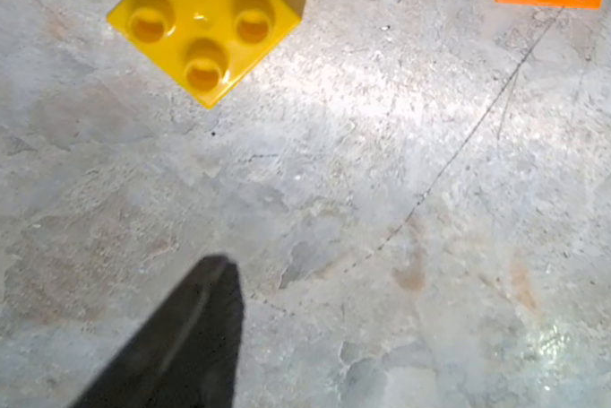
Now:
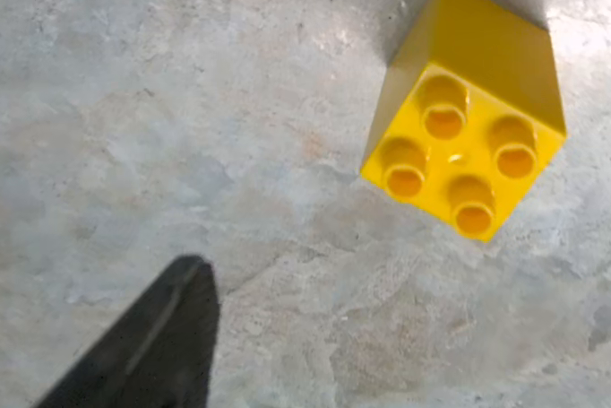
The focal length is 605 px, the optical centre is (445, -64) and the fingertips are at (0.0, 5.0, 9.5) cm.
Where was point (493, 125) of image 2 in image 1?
out of view
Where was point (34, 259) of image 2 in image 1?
out of view
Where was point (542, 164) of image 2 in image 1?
[275, 39]
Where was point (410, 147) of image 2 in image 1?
out of view
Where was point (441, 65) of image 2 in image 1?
out of view
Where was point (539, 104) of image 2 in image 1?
out of view
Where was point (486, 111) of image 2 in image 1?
out of view
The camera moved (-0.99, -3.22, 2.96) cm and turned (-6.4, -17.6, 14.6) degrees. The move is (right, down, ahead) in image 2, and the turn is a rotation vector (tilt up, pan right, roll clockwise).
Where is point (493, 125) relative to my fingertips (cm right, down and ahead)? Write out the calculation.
Match in image 1: out of view, so can't triangulate
Depth ≈ 11.9 cm
Right of the camera ≈ 0.9 cm
Down from the camera ≈ 3.5 cm
From the fingertips = (right, down, depth) − fingertips = (0.9, 3.5, 11.9) − (0.0, 5.0, 9.5) = (0.9, -1.5, 2.4) cm
Between the fingers? no
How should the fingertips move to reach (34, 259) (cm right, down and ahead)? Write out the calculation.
Match in image 1: out of view, so can't triangulate
Depth ≈ 19.7 cm
Right of the camera ≈ -13.4 cm
Down from the camera ≈ 9.8 cm
From the fingertips = (right, down, depth) − fingertips = (-13.4, 9.8, 19.7) − (0.0, 5.0, 9.5) = (-13.4, 4.8, 10.2) cm
Between the fingers? no
